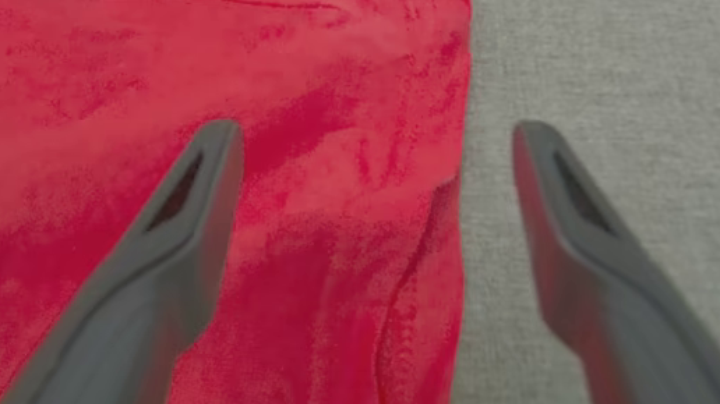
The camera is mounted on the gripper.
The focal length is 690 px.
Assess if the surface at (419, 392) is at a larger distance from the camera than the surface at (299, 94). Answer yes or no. No.
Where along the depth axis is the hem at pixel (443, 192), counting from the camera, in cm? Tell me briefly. The depth of the hem at pixel (443, 192) is 17.4 centimetres.
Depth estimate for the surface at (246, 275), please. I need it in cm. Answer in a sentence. Measured from the camera, the surface at (246, 275) is 15.8 centimetres away.
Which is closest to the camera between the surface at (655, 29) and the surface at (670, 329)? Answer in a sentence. Of the surface at (655, 29) and the surface at (670, 329), the one in front from the camera's view is the surface at (670, 329).
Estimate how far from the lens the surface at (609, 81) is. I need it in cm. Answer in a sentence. From the lens, the surface at (609, 81) is about 19.6 centimetres away.
